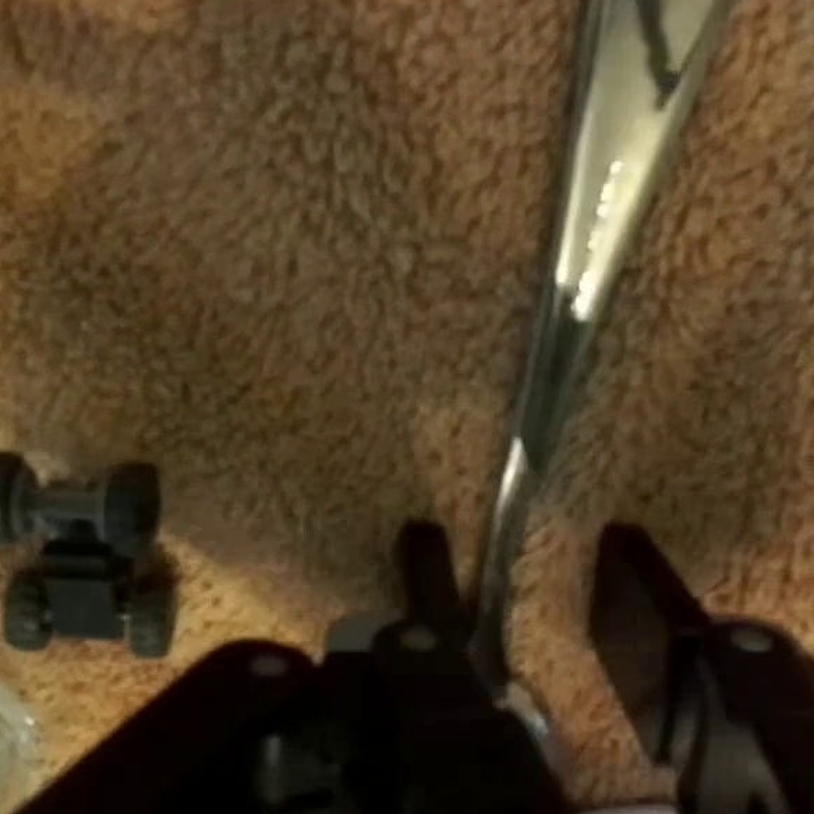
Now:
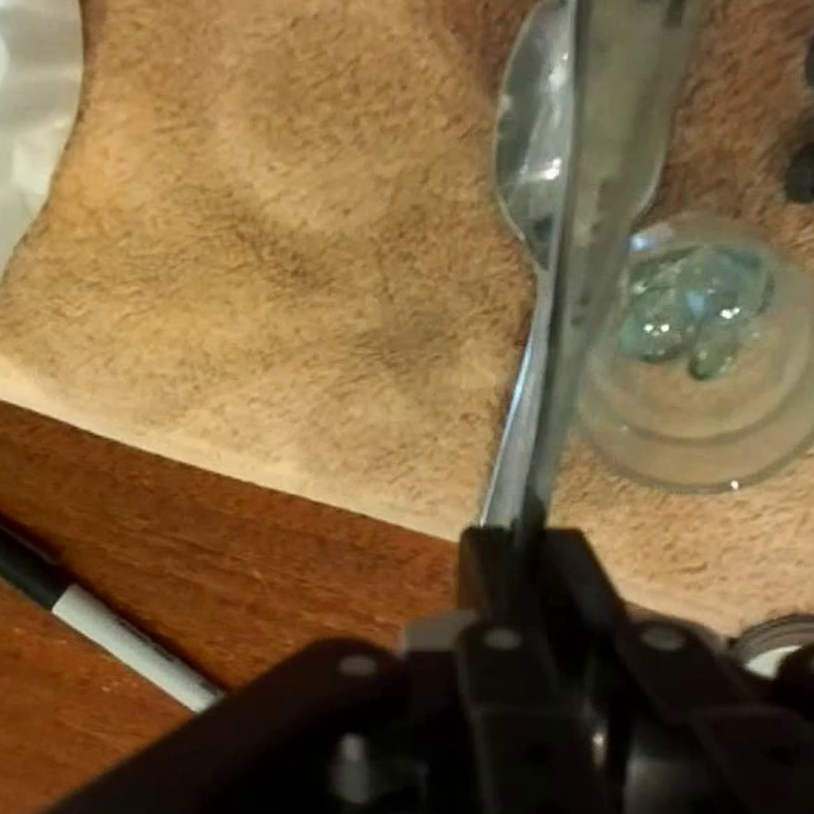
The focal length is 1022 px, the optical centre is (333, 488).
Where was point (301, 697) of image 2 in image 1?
on the gripper
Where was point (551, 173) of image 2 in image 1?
out of view
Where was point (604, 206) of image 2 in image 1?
moved
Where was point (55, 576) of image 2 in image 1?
out of view
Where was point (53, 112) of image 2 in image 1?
out of view
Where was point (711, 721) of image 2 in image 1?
on the gripper
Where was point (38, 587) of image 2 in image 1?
out of view
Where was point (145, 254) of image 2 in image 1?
out of view
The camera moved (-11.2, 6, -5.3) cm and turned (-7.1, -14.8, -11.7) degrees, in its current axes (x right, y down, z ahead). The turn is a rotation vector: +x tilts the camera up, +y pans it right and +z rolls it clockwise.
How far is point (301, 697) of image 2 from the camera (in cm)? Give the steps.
Match in image 1: it moves with the camera, so can't triangulate
Depth by eye ≈ 11.3 cm
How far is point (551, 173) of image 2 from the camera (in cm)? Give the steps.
Match in image 1: out of view, so can't triangulate
Depth by eye ≈ 22.8 cm
